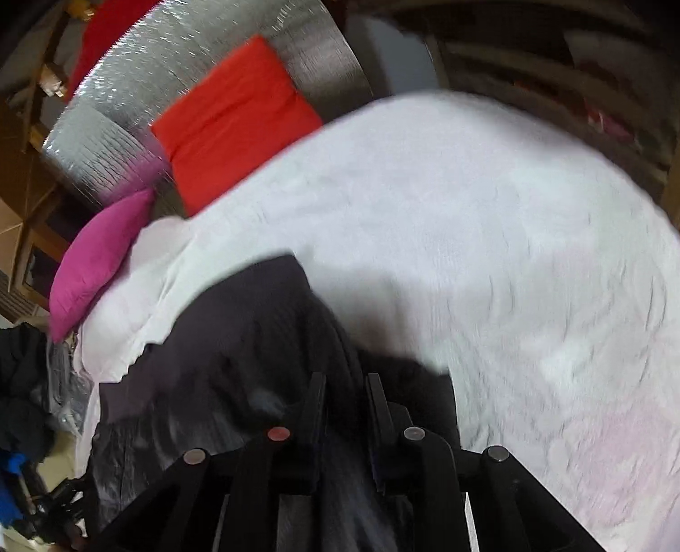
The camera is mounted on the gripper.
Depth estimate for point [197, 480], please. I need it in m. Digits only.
0.050
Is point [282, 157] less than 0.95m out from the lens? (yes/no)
Yes
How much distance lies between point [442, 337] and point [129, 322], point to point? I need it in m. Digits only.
0.561
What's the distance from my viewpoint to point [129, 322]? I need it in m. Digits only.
0.436
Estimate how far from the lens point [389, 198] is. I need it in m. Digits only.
0.274
